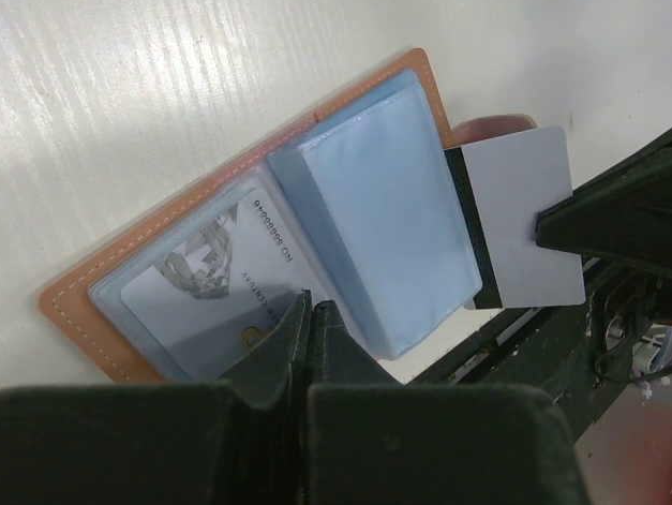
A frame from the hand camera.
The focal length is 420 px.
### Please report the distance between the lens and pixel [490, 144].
Close to 160mm.

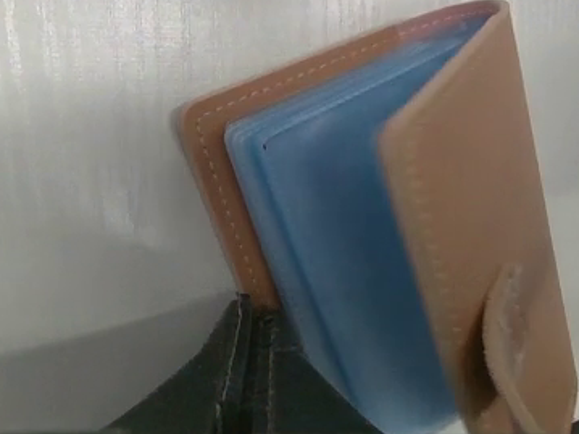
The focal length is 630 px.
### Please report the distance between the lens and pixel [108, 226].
Close to 131mm.

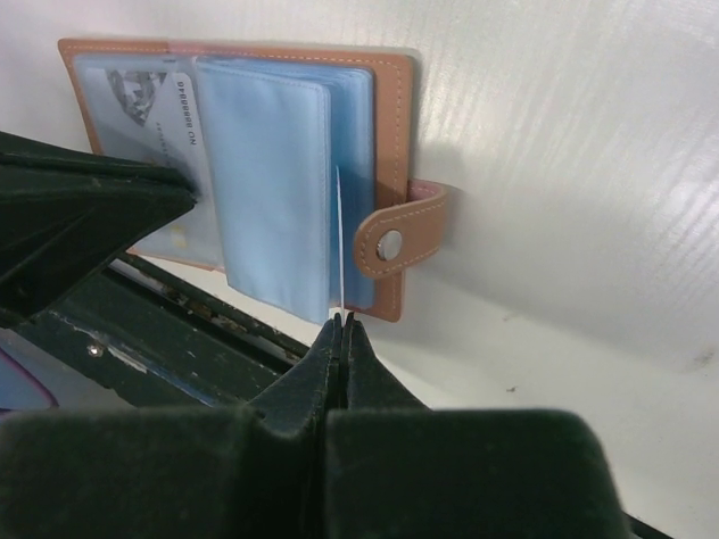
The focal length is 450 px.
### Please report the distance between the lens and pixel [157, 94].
Close to 178mm.

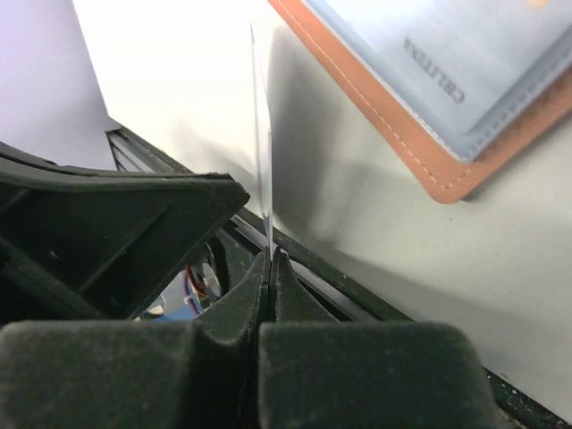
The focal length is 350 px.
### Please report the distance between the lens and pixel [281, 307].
Close to 90mm.

